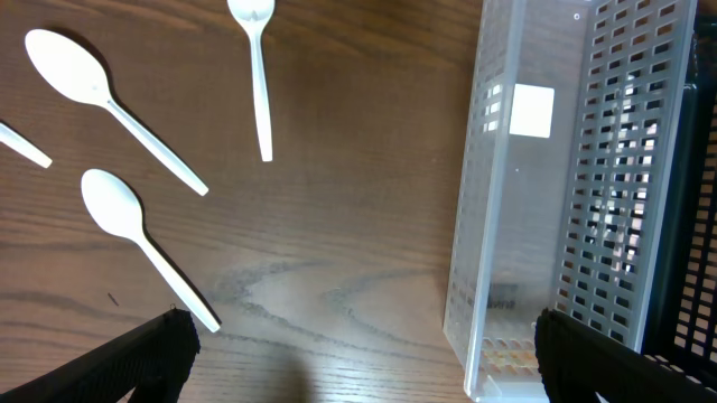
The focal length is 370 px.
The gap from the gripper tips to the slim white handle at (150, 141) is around 277 millimeters.
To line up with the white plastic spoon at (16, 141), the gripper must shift left.
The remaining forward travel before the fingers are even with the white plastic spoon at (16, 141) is 205 millimeters.
